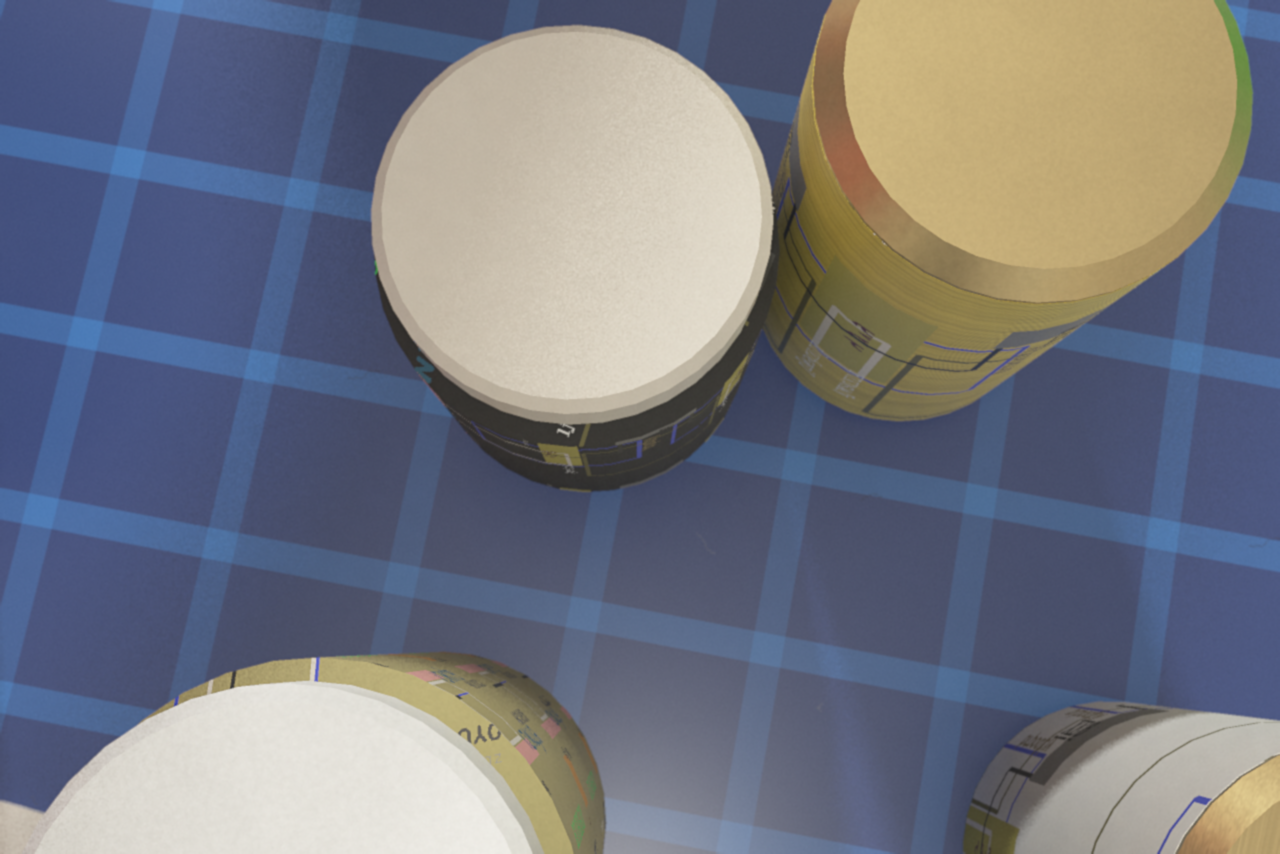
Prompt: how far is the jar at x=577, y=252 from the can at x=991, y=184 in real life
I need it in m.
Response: Approx. 0.065 meters.

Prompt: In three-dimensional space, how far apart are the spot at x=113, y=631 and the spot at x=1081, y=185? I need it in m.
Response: Approx. 0.228 meters.

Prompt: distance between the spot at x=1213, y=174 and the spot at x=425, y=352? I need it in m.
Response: Approx. 0.122 meters.

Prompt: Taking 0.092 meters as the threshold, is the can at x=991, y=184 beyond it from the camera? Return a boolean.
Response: True

